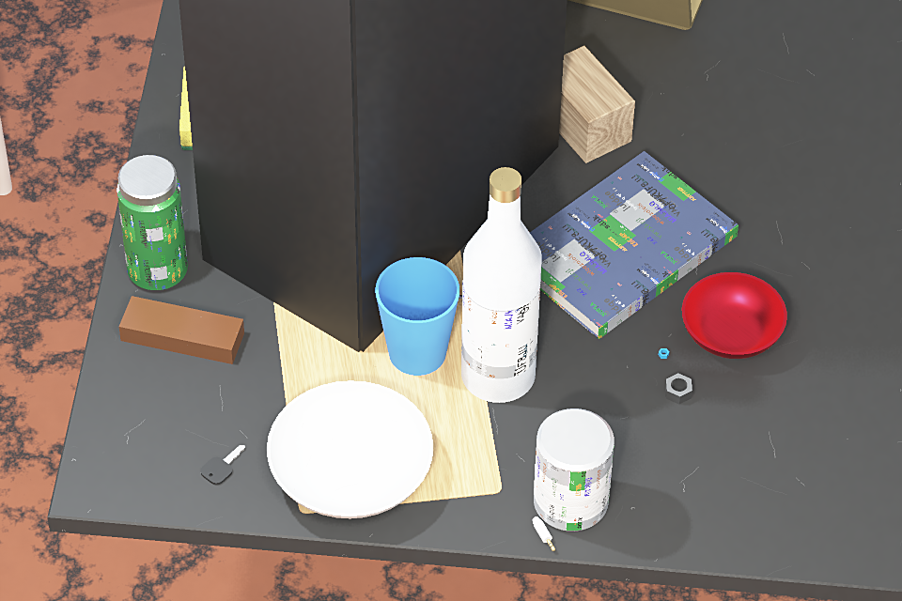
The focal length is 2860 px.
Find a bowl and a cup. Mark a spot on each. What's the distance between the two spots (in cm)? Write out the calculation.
Bowl: pixel (734, 315), depth: about 296.3 cm
Cup: pixel (417, 313), depth: about 292.8 cm
Offset across the image: about 32.8 cm
Depth offset = 296.3 - 292.8 = 3.5 cm
Distance = sqrt(offset across the image^2 + depth offset^2) = sqrt(32.8^2 + 3.5^2) = 33.0 cm
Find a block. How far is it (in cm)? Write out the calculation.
Position in the image: (181, 330)
Edges: (122, 317), (241, 342)
Apparent size = sqrt((241 - 122)^2 + (342 - 317)^2) = 122 px
Physical size: about 12.6 cm
Depth = focal length * physical size / apparent size = 2860 * 12.6 / 122 = 295.4 cm
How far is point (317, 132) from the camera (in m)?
2.706
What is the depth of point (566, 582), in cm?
383.7
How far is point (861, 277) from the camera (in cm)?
300.2
